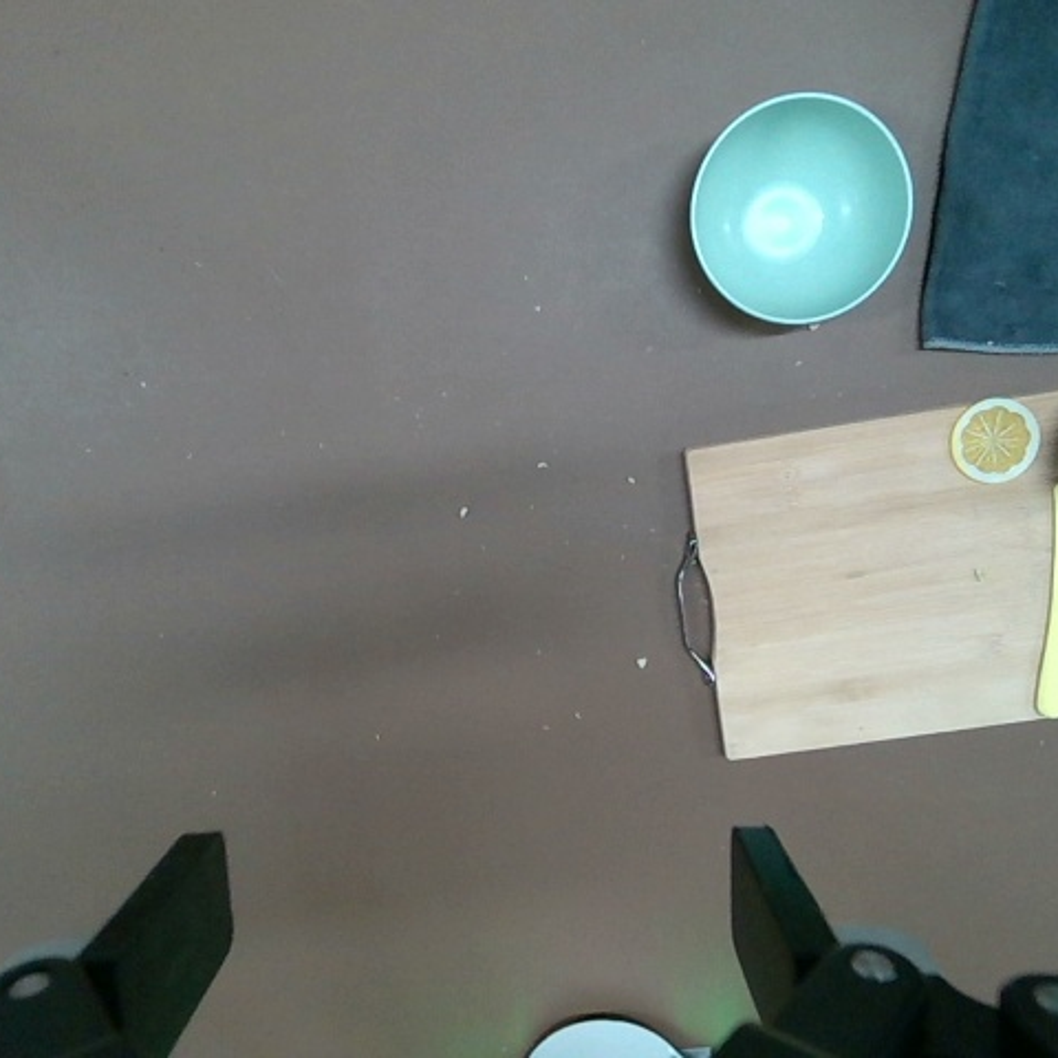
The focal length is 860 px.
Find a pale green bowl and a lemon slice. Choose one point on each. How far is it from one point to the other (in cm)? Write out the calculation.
Pale green bowl: at (801, 199), depth: about 55.3 cm
Lemon slice: at (997, 439), depth: about 57.5 cm
Difference across the image: about 20.8 cm
Depth difference = 57.5 - 55.3 = 2.2 cm
Straight-line distance = sqrt(difference across the image^2 + depth difference^2) = sqrt(20.8^2 + 2.2^2) = 20.9 cm
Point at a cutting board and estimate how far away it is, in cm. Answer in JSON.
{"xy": [878, 583], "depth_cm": 60.4}
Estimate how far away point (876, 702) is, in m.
0.624
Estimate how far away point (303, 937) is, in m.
0.706
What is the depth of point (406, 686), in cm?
65.2
